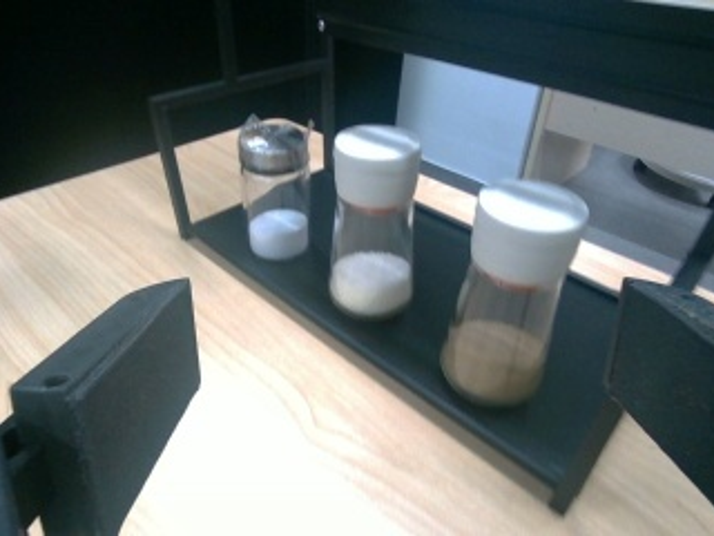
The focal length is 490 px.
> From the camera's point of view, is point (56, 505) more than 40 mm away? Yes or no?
yes
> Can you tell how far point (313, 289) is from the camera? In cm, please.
It's roughly 40.6 cm from the lens.
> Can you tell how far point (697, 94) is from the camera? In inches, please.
Approximately 11.4 in.
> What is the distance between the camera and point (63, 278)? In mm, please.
The camera is 426 mm from point (63, 278).
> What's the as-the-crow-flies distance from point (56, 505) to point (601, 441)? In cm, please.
Straight line: 24.7 cm.
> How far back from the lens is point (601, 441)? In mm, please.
It's about 241 mm away.
